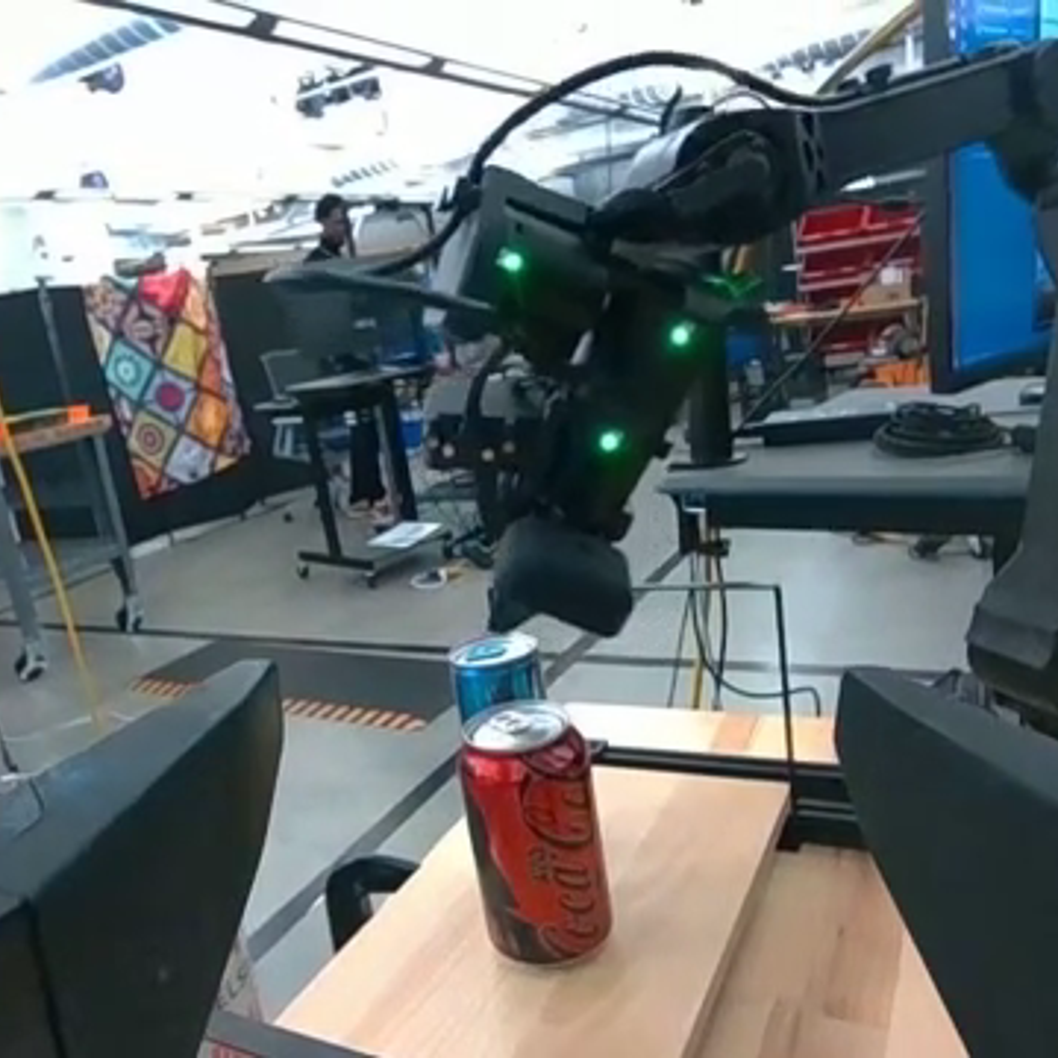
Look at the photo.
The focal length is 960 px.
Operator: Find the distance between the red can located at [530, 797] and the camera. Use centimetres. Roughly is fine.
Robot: Maybe 45 centimetres.
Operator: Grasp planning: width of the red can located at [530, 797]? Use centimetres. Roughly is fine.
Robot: Approximately 6 centimetres.
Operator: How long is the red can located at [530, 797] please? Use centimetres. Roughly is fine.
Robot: Estimated 13 centimetres.
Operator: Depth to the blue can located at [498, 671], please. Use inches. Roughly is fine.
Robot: It's roughly 21 inches from the lens.
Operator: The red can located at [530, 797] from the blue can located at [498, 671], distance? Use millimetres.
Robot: It comes to 98 millimetres.
